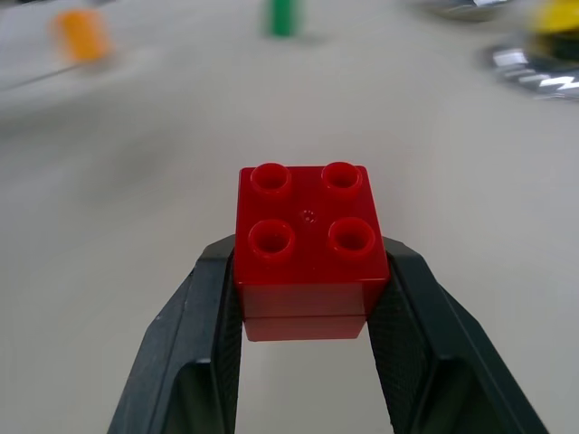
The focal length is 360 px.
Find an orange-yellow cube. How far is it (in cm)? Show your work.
Position in the image: (80, 34)
Opposite edges: (61, 46), (104, 26)
Apparent size = √((104 − 61)² + (46 − 26)²) = 47 px
Physical size ≈ 4.8 cm
Depth = focal length × physical size / apparent size = 360 × 4.8 / 47 = 36.8 cm
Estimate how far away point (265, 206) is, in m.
0.081
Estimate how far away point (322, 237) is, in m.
0.076
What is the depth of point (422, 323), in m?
0.061
